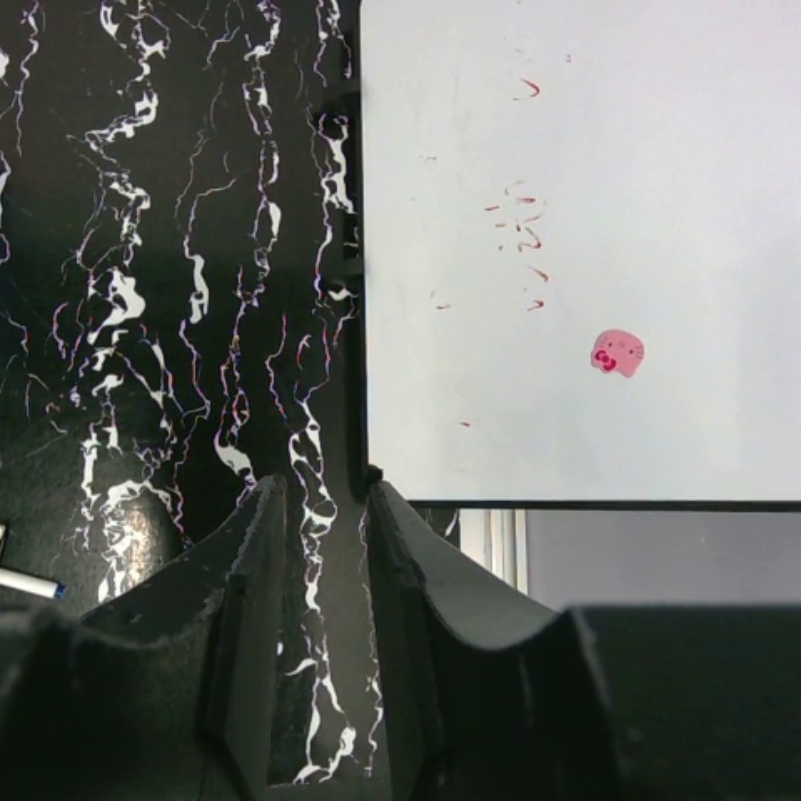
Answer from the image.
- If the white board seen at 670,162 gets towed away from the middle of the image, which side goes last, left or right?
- Left.
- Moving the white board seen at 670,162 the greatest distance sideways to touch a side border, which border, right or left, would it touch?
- Left.
